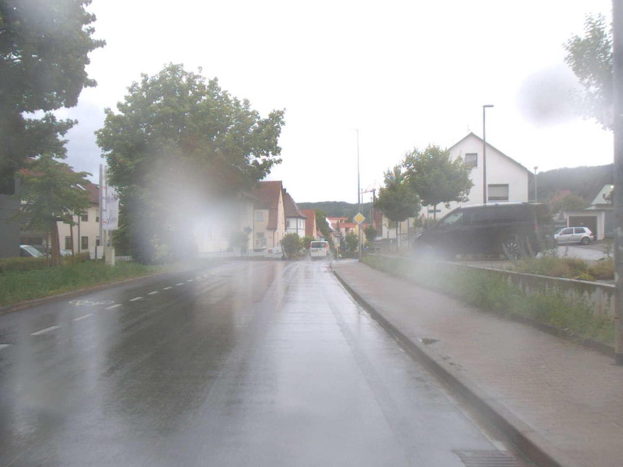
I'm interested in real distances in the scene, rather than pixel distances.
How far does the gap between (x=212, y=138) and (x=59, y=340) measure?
75.5 ft

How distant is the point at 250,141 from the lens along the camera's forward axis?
42.8 metres

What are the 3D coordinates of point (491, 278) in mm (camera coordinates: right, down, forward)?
(3680, 871, 14475)

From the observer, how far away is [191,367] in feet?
27.0

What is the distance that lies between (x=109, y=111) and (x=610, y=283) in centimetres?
3519

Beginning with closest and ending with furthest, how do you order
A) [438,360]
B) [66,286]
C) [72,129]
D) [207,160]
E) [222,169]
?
[438,360] → [72,129] → [66,286] → [222,169] → [207,160]

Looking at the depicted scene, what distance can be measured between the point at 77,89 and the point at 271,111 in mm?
29751

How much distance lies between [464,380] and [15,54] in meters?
8.16

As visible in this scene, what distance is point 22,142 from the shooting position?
13985mm

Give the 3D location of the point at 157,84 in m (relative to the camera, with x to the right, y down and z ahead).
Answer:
(-8.67, -8.00, 39.47)

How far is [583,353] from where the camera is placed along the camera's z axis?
8389mm

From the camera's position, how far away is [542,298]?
10777 mm

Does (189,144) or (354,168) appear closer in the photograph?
(189,144)

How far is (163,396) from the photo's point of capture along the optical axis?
682 cm

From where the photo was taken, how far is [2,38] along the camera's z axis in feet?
33.9

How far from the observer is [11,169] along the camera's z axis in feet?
40.8

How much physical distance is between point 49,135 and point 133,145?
82.9 ft

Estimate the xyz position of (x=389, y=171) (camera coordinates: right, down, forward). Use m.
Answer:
(5.28, -4.02, 47.98)

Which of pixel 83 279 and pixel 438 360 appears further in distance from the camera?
pixel 83 279

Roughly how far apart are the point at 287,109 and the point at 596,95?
31682mm

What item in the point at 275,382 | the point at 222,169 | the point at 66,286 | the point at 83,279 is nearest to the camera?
the point at 275,382

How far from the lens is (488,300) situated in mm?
13295

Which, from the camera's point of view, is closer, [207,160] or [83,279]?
[83,279]
